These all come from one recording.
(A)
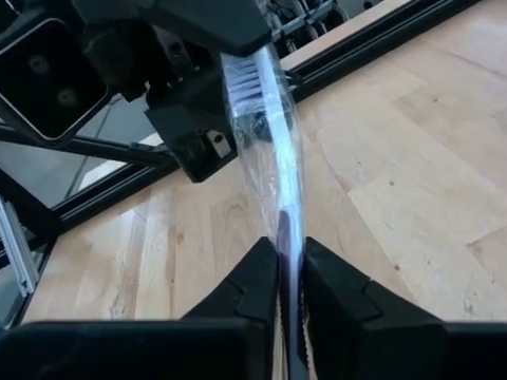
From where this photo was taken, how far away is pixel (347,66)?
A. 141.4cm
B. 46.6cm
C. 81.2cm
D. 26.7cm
B. 46.6cm

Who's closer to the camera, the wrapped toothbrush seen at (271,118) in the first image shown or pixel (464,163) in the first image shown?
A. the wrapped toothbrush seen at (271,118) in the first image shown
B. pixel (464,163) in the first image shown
A. the wrapped toothbrush seen at (271,118) in the first image shown

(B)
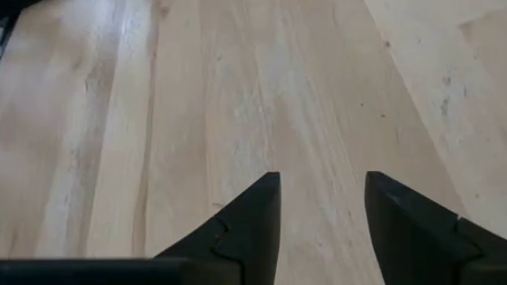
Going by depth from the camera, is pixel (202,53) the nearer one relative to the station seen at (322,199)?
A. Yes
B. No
B. No

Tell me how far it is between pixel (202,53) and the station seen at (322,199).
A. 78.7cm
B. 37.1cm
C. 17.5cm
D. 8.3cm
C. 17.5cm

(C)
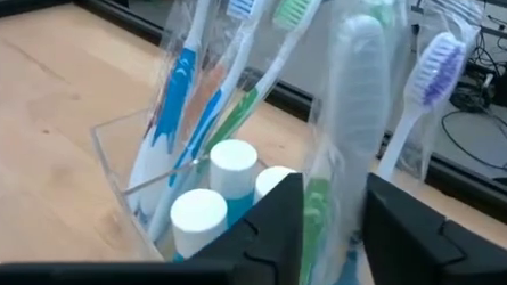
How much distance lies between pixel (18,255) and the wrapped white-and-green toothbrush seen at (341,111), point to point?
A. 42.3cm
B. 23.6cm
B. 23.6cm

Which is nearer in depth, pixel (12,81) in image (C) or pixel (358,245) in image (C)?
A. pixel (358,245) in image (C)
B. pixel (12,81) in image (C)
A. pixel (358,245) in image (C)

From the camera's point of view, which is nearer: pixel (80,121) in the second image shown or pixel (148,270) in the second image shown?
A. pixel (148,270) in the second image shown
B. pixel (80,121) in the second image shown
A. pixel (148,270) in the second image shown

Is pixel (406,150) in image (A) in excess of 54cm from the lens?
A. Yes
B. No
B. No

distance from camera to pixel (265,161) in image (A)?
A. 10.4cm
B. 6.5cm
A. 10.4cm

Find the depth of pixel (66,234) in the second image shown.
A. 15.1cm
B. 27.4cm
B. 27.4cm

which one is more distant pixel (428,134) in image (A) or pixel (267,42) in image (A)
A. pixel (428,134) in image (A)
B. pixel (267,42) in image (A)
A. pixel (428,134) in image (A)

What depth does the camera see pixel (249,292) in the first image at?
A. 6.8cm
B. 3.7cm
A. 6.8cm

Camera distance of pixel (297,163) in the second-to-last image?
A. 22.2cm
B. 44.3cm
A. 22.2cm

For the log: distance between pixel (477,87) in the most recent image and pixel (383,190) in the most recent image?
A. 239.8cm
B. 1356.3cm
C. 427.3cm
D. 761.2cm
A. 239.8cm

